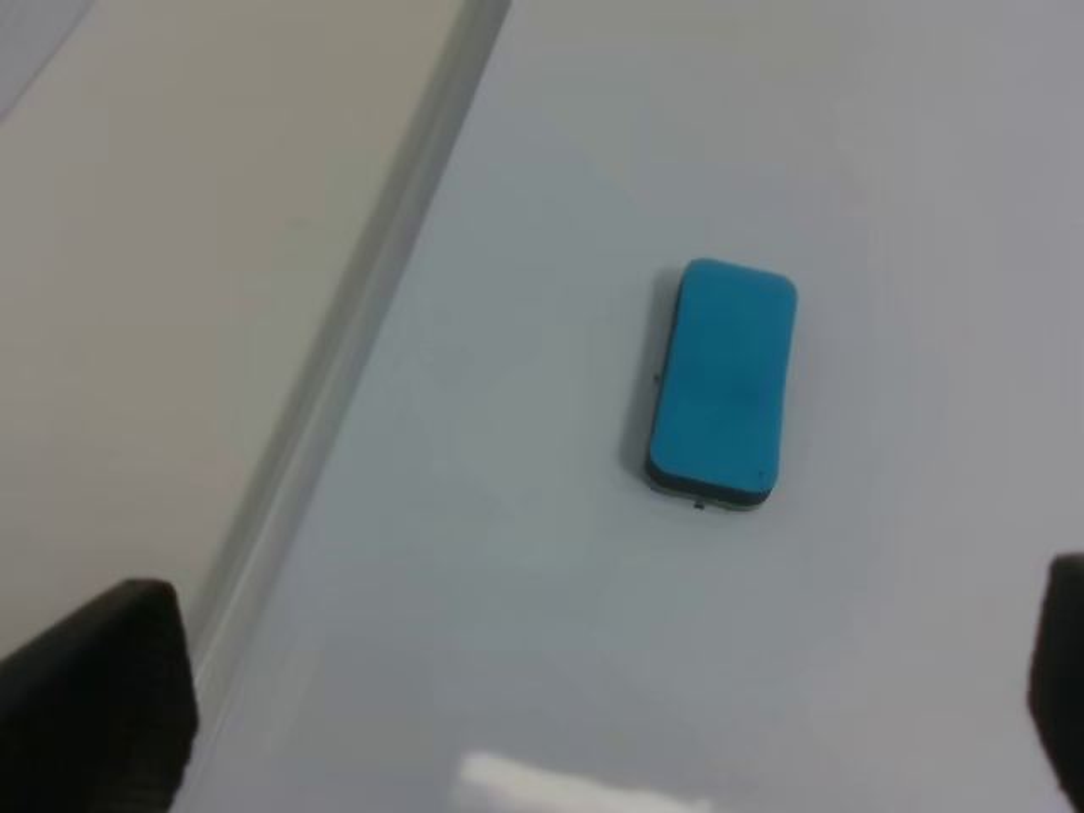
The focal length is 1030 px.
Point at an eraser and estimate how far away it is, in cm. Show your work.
Location: (724, 381)
Edge pixels: (663, 374), (785, 393)
Size in the image = sqrt((785 - 663)**2 + (393 - 374)**2) = 123 px
Real size ~ 4.7 cm
Distance from the camera = focal length * real size / size in the image = 1030 * 4.7 / 123 = 39.4 cm
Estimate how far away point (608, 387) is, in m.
0.43
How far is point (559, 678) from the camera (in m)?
0.35
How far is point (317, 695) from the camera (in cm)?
33.8
